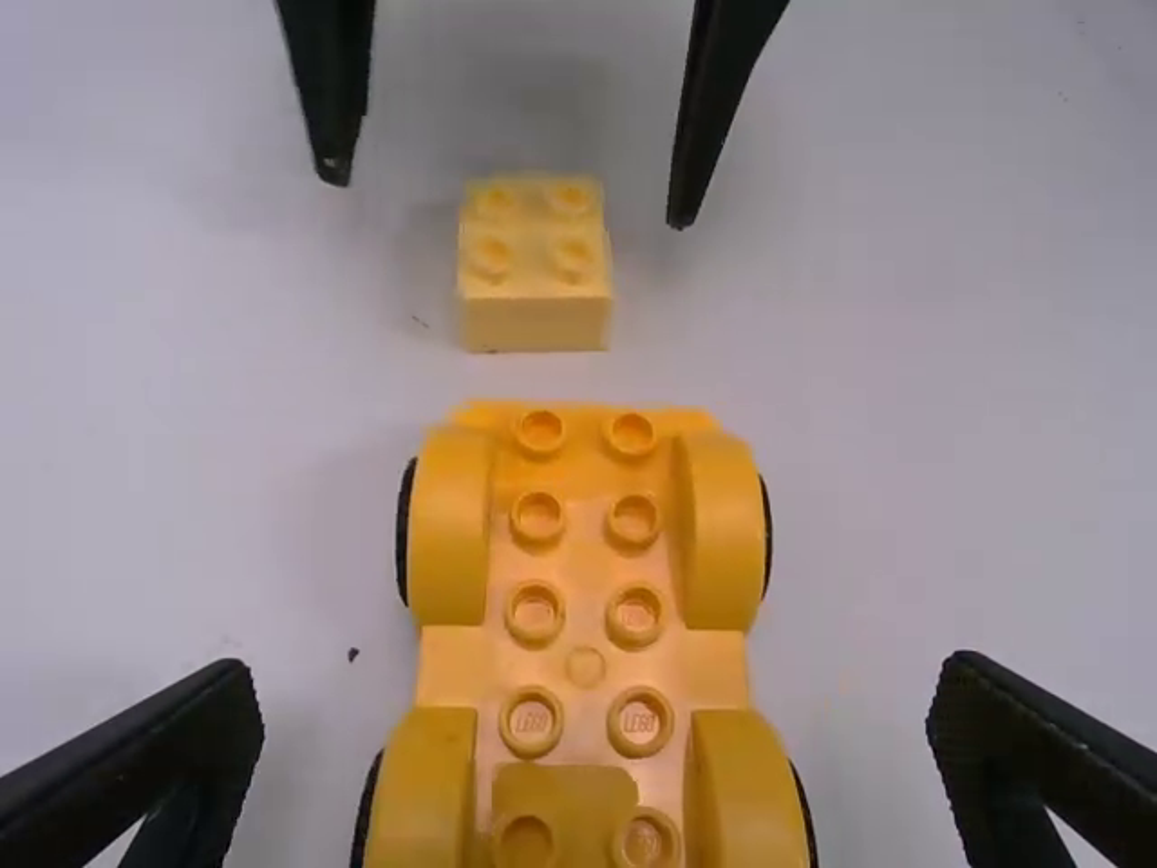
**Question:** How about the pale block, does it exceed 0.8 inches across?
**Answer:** yep

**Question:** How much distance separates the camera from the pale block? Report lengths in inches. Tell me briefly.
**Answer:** It's about 5.8 inches away.

